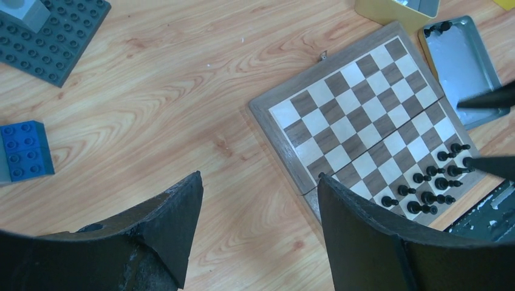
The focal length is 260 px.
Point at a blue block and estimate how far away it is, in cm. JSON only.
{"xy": [23, 136], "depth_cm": 29.1}
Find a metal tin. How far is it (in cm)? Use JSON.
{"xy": [453, 45], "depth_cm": 46.5}
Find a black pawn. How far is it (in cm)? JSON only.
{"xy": [392, 201], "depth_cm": 35.6}
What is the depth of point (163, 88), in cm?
35.0
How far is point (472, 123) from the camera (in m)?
0.451
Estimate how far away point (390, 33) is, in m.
0.410
